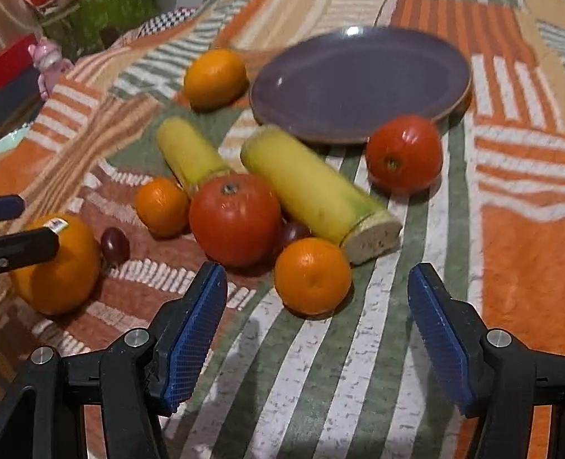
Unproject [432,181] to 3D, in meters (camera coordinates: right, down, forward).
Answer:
(0.085, -0.026, 0.181)

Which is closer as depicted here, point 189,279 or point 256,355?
point 256,355

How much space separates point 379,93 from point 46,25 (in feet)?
5.61

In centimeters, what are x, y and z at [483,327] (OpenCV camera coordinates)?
(5.1, 2.7, 7.6)

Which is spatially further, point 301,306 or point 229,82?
point 229,82

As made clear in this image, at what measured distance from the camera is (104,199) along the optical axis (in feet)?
0.82

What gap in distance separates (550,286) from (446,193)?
82 millimetres

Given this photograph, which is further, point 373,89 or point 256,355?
point 373,89

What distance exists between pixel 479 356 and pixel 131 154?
30.2 cm

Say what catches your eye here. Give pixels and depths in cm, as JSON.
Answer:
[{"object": "small mandarin", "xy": [313, 274], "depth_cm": 14.5}, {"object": "empty purple plate", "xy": [359, 83], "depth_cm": 27.8}]

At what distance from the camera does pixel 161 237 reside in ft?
0.70

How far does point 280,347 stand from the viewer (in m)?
0.14

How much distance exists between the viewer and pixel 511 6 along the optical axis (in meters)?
0.34

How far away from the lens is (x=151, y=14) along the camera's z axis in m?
1.39

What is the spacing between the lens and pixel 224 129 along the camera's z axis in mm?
281

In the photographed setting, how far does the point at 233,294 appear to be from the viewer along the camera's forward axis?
0.557ft

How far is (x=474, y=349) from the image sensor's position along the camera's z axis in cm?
6.9

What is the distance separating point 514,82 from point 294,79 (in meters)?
0.21
